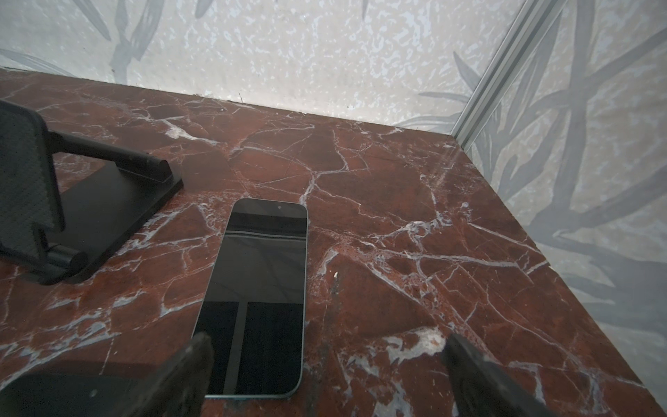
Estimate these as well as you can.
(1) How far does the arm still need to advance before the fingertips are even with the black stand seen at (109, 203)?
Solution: That'd be 12.2 centimetres.
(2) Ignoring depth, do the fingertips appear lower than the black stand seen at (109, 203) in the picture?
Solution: Yes.
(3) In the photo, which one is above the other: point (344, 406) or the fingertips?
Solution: In the photo, the fingertips are above point (344, 406).
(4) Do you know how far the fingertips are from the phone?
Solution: It's 8.9 centimetres.
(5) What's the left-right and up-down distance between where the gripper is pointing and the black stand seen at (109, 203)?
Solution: Go 18.1 centimetres to the left and 0.2 centimetres up.
